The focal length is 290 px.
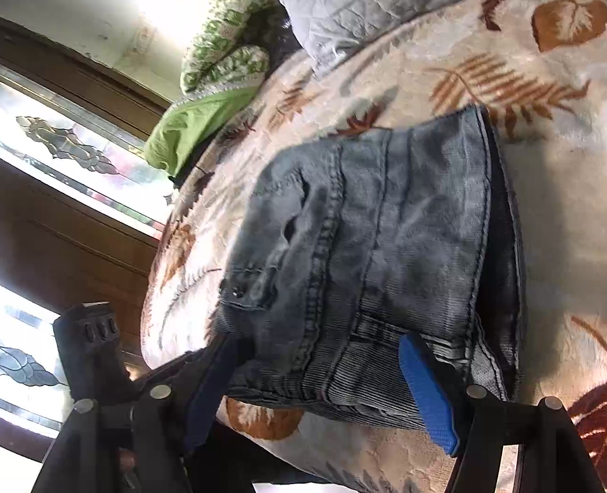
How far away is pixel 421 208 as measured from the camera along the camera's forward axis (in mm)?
148

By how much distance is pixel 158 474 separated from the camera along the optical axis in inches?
1.61

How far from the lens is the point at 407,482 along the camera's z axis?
0.119 metres

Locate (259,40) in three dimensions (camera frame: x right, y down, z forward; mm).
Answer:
(-120, -538, 599)

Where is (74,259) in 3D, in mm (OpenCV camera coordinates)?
(-815, 37, 772)

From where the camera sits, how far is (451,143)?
148 mm

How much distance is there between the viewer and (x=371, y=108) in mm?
293

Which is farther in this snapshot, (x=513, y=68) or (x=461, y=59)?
(x=461, y=59)

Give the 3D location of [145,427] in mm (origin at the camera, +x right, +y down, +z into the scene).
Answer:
(-41, 46, 54)

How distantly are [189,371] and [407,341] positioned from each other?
0.080 meters

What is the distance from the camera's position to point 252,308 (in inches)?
7.76

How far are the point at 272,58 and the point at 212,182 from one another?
13.31 inches

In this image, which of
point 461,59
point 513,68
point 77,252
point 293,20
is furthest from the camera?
point 77,252

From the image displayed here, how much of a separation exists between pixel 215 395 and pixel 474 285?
0.373 feet

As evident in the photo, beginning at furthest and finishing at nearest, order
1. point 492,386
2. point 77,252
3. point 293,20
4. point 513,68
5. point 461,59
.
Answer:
point 77,252
point 293,20
point 461,59
point 513,68
point 492,386

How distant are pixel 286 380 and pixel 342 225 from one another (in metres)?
0.102

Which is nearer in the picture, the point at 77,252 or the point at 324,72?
the point at 324,72

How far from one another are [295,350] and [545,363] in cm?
13.9

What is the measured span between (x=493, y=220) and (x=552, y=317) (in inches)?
2.35

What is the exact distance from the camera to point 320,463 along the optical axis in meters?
0.173

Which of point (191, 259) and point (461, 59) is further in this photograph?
point (191, 259)

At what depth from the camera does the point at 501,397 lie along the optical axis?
0.086 meters

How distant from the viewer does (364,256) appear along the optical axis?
6.34 inches
